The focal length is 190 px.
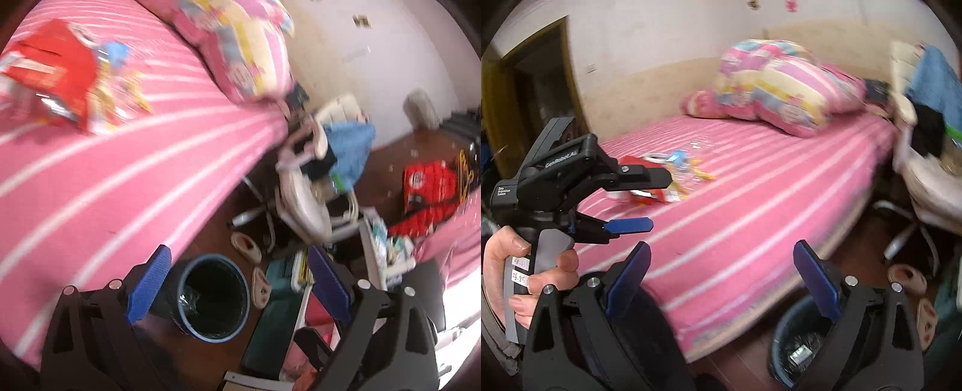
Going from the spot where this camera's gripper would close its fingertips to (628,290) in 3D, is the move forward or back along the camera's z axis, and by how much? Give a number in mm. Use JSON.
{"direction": "back", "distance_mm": 46}

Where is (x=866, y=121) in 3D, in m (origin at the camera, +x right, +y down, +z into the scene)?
(0.797, -0.398, 0.736)

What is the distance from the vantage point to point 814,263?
3.49 inches

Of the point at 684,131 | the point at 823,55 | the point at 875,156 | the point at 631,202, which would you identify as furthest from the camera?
the point at 823,55

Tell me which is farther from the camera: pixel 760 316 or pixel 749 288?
pixel 760 316

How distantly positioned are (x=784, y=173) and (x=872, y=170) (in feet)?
1.553

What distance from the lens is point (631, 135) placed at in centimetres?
125.6

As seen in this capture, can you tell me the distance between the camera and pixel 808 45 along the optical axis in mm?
1256

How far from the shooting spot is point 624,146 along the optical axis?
1002 mm

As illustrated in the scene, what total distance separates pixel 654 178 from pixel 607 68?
1.953 m

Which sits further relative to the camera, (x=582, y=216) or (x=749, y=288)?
(x=749, y=288)

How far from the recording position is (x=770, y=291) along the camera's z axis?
0.374m

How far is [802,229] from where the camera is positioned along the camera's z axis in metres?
0.382

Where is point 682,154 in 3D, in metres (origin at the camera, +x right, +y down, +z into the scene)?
(-0.116, -0.113, 0.531)

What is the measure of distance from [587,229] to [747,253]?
272mm

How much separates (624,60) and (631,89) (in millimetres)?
349

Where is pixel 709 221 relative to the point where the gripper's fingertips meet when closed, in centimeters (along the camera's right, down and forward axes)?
(-2.6, 2.0, 23.6)

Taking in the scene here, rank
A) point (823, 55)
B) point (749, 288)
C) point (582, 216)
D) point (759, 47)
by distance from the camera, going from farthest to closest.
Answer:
point (823, 55), point (759, 47), point (749, 288), point (582, 216)

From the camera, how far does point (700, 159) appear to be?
23.87 inches

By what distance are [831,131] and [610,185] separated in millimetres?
792

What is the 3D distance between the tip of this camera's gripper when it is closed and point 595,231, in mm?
145

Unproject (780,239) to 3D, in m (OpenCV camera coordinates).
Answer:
(0.118, 0.094, 0.361)

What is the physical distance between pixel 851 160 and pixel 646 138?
3.489 feet

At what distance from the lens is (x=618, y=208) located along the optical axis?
0.443 metres

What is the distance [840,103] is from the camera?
0.599m

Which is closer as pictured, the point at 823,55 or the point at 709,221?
the point at 709,221

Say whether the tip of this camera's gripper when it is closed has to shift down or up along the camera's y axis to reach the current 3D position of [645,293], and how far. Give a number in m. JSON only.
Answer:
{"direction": "down", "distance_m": 0.121}
